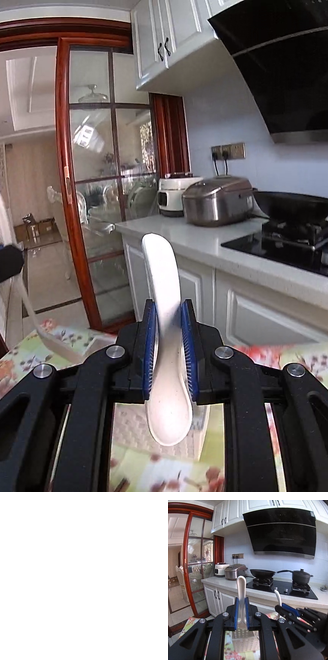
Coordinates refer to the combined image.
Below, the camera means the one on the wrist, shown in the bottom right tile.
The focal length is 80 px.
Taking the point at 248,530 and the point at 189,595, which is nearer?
the point at 248,530

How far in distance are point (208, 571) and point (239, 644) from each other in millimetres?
1502

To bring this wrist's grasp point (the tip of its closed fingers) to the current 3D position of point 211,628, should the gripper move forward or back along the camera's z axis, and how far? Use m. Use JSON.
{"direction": "back", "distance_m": 0.067}

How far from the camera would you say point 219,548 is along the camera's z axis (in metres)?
1.449

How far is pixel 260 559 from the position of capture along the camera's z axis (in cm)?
117.5

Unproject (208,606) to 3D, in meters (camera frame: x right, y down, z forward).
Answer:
(-0.743, 0.509, 1.233)

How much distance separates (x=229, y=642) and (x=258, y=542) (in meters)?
1.078

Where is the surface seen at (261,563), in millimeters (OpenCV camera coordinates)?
(210, -263, 1181)

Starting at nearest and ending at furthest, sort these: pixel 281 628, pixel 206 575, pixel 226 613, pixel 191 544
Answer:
pixel 281 628
pixel 226 613
pixel 191 544
pixel 206 575

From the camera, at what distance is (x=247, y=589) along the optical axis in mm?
738

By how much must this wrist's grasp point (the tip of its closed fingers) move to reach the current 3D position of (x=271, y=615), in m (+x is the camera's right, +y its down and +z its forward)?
(0.179, 0.214, 0.348)

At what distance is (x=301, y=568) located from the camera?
897 mm

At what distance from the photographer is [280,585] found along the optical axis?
32.33 inches

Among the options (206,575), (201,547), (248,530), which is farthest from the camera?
(206,575)

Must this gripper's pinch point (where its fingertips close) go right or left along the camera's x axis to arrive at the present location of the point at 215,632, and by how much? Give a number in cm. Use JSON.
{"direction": "left", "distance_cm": 1.7}

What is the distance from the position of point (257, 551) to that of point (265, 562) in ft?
0.737

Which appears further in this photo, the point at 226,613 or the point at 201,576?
the point at 201,576

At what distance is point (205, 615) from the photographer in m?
1.284

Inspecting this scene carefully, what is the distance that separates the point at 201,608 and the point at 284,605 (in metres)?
1.613

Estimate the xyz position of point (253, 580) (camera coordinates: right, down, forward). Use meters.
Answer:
(0.066, 0.003, 0.890)

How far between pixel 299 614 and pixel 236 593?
70.1 cm

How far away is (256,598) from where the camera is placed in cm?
68.1

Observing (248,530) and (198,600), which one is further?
(198,600)

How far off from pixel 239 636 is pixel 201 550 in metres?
1.478

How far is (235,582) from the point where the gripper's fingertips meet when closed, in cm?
85.4

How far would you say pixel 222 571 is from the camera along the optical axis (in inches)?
47.89

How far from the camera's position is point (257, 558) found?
3.928ft
